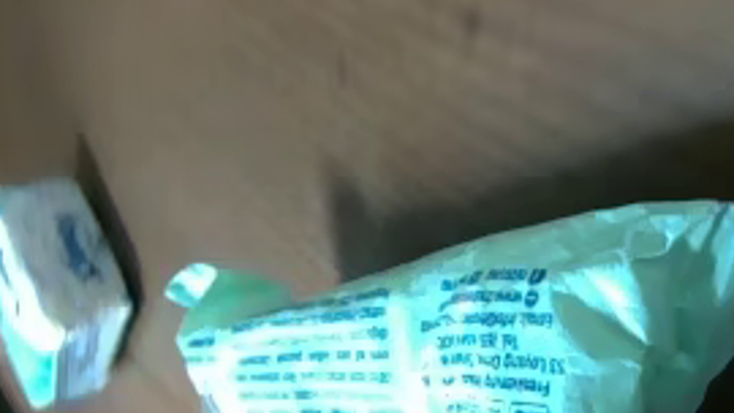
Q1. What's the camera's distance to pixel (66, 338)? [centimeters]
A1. That's 28.8 centimeters.

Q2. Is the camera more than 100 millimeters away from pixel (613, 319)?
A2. No

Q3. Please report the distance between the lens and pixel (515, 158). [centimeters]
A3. 12.3 centimeters from the camera.

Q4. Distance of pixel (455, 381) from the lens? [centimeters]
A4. Roughly 9.1 centimeters.

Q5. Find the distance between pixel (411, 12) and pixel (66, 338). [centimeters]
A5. I get 19.3 centimeters.

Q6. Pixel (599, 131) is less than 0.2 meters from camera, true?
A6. Yes

